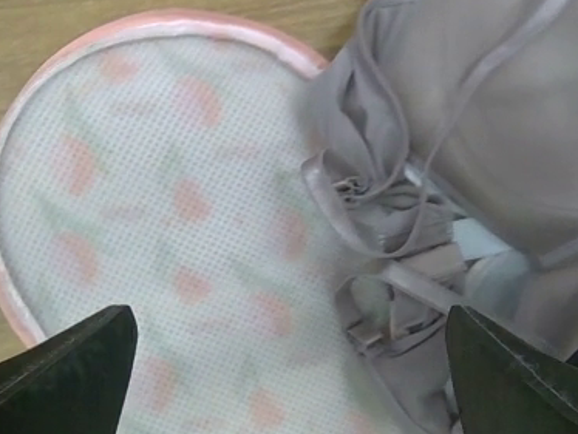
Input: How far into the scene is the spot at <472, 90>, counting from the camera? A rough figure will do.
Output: About 30 cm.
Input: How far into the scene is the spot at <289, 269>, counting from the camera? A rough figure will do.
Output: About 32 cm.
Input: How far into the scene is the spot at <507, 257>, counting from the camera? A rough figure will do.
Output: About 31 cm.
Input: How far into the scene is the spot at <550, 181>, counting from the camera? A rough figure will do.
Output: About 31 cm.
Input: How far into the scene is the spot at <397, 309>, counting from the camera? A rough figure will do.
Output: About 31 cm.
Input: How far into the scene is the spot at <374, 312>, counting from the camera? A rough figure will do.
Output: About 31 cm.
